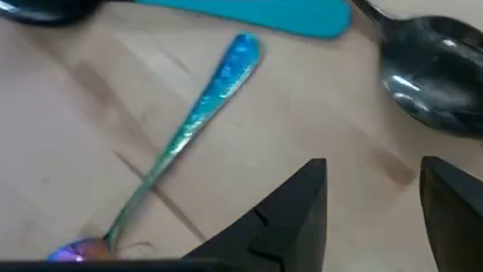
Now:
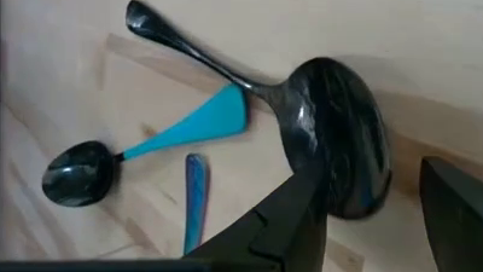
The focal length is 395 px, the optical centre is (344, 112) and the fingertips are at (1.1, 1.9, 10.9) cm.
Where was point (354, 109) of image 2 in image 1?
out of view
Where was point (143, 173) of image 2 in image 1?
[142, 24]
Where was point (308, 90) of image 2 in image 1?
[451, 42]
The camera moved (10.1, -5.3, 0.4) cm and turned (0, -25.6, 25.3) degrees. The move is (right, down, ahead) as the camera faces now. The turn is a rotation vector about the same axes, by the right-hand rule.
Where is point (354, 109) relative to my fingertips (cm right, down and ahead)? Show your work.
In image 1: out of view, so can't triangulate
Depth by eye ≈ 11.9 cm
Right of the camera = (x - centre x) × depth / focal length = (354 - 344) × 11.9 / 395 = 0.3 cm
Down from the camera = (y - centre y) × depth / focal length = (109 - 112) × 11.9 / 395 = -0.1 cm
From the fingertips = (right, down, depth) - fingertips = (0.3, -0.1, 11.9) - (1.1, 1.9, 10.9) = (-0.8, -2.0, 1.0) cm
Between the fingers? no
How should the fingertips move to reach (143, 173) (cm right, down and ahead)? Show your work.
In image 1: (142, 24)
Lens distortion: small
With the camera's turn undone = (142, 24) rotated by (0, 25.6, -25.3) degrees = (314, 82)
Parallax in x = 314 - 143 = 171 px
Pixels from centre = 314 - 344 = -30 px
Depth = (focal length × move right - pixels from centre × move ahead) / parallax = (395 × 10.1 - (-30) × 0.4) / 171 = (3989.5 - (-12)) / 171 = 4001.5 / 171 = 23.4 cm
Right of the camera = (x - centre x) × depth / focal length = (143 - 344) × 23.4 / 395 = -11.9 cm
Down from the camera = (y - centre y) × depth / focal length = (173 - 112) × 23.4 / 395 = 3.6 cm
From the fingertips = (right, down, depth) - fingertips = (-11.9, 3.6, 23.4) - (1.1, 1.9, 10.9) = (-13.0, 1.7, 12.5) cm
Between the fingers? no
